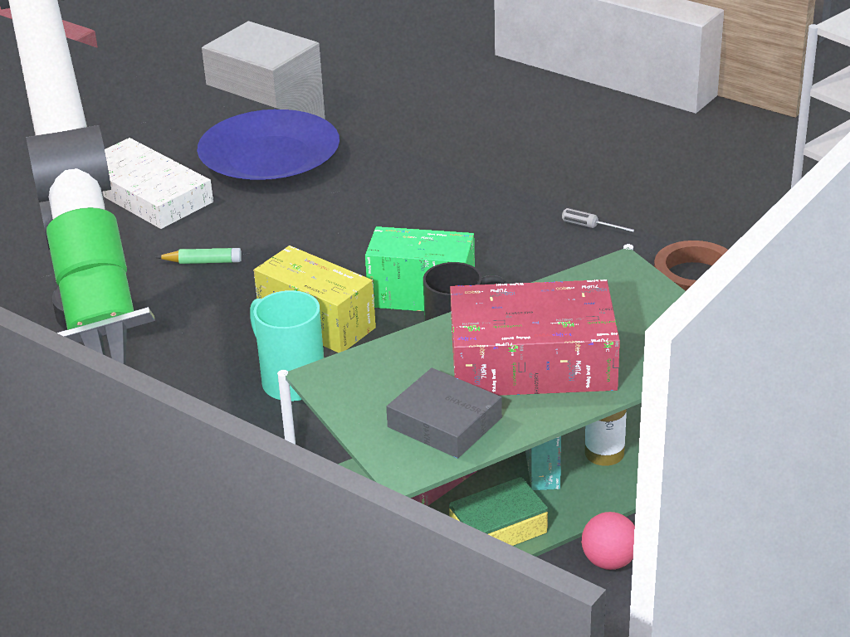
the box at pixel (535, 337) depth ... 1.59 m
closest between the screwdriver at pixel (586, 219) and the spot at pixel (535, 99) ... the screwdriver at pixel (586, 219)
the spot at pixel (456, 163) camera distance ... 4.08 m
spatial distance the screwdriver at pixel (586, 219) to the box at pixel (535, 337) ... 0.57 m
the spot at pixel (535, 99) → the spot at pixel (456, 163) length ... 0.39 m
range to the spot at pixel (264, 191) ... 2.25 m
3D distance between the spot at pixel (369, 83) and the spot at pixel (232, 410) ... 2.69 m
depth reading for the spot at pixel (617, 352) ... 1.59 m
